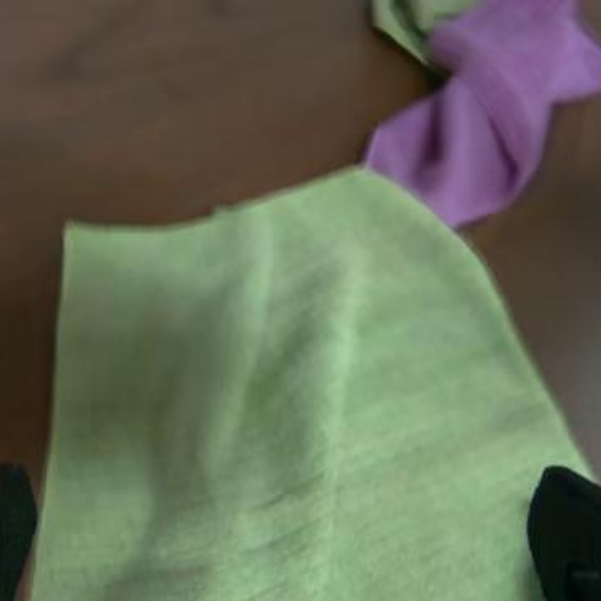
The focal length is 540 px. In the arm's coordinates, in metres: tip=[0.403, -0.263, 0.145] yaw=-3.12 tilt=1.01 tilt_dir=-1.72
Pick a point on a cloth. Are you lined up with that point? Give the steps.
Cloth: pixel (309, 433)
Where the gripper would land, going straight down: (176, 564)
Error right in the picture ≈ 0.058 m
Error up in the picture ≈ 0.059 m
Picture right, in the arm's axes = (cos(yaw), sin(yaw)) = (cos(-3.12), sin(-3.12)) = (-1.000, -0.022)
Picture up, in the arm's axes = (-sin(yaw), cos(yaw)) = (0.022, -1.000)
Move = error right × picture right + error up × picture up = 0.058 × (-1.000, -0.022) + 0.059 × (0.022, -1.000) = (-0.057, -0.060) m
Target = tip + move = (0.403, -0.263) + (-0.057, -0.060) = (0.346, -0.323) m
Distance to move = √((-0.057)² + (-0.060)²) = 0.083 m
Lined up (within 0.02 m)? 0.083 ≥ 0.02, so no
